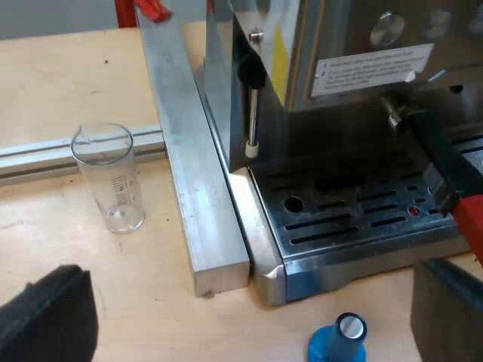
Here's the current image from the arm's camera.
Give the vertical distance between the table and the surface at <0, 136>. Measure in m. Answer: approximately 0.000 m
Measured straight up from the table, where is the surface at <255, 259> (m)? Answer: approximately 0.051 m
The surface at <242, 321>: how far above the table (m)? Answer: approximately 0.000 m
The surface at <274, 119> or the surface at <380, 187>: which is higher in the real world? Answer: the surface at <274, 119>
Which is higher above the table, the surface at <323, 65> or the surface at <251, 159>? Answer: the surface at <323, 65>
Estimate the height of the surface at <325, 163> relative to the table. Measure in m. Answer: approximately 0.055 m
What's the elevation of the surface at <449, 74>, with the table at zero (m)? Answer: approximately 0.235 m
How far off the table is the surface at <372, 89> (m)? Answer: approximately 0.234 m
